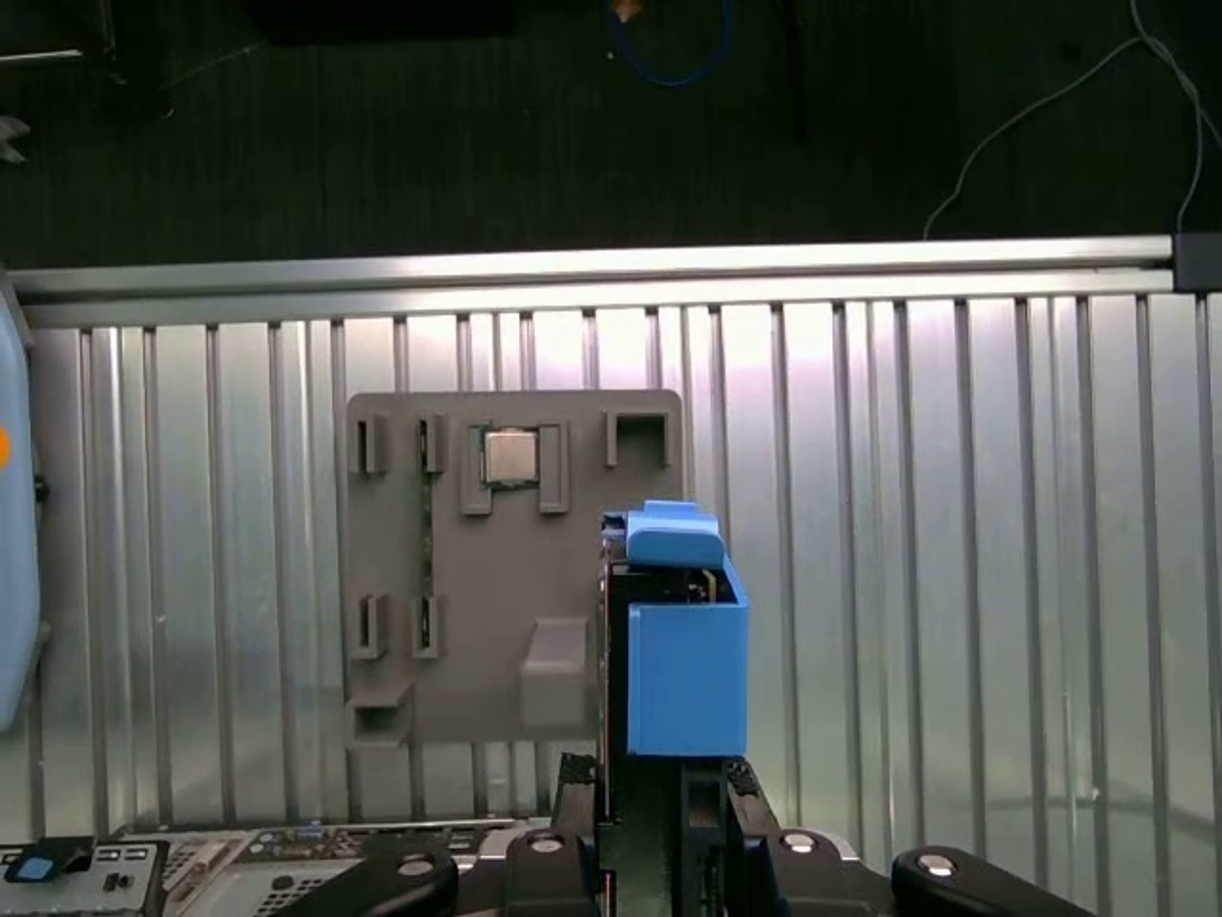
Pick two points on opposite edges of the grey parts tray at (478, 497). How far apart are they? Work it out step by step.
True span ≈ 21.4 cm
Opposite edges: (513, 394), (513, 740)
Apparent span = 740 − 394 = 346 px
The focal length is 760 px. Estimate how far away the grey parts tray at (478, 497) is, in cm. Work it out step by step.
Depth = focal length × true span / apparent span = 760 × 21.4 / 346 = 47.0 cm
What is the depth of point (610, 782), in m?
0.13
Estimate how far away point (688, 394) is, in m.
0.48
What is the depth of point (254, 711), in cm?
47.0
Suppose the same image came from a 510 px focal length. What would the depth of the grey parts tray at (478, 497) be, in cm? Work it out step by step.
Depth = focal length × true span / apparent span = 510 × 21.4 / 346 = 31.5 cm
